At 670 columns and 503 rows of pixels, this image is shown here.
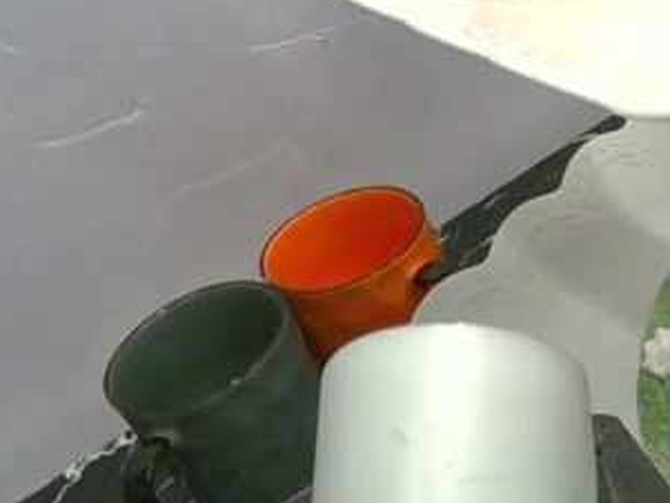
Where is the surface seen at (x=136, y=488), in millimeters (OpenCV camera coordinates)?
(-81, 101, 429)

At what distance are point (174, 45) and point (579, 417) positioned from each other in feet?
1.690

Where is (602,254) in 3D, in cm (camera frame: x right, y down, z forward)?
(9.1, 0.1, 32.1)

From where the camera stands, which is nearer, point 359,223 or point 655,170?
point 655,170

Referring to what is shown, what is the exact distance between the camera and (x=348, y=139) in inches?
25.66

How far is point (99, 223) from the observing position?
1.967 feet

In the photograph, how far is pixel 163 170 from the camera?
60.5 centimetres

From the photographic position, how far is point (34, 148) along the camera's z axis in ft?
1.872

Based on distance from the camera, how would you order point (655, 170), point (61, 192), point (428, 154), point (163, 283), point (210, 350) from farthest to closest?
point (428, 154), point (163, 283), point (61, 192), point (210, 350), point (655, 170)

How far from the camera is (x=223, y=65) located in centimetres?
60.0

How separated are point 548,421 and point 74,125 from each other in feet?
1.683

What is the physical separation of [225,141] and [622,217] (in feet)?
1.081

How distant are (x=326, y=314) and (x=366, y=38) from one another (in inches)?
8.99

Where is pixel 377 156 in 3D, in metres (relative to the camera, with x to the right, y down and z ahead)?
(0.031, -0.063, 0.665)

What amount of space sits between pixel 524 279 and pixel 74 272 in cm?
35.3

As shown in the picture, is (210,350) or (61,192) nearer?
(210,350)

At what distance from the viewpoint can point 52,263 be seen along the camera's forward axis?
1.956 feet

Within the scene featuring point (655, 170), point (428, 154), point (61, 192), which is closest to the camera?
point (655, 170)

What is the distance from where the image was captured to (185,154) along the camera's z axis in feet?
1.995

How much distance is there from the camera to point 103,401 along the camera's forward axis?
2.083 feet

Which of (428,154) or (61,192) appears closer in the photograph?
(61,192)

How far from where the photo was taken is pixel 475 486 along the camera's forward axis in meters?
0.089

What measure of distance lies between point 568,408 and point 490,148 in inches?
24.38
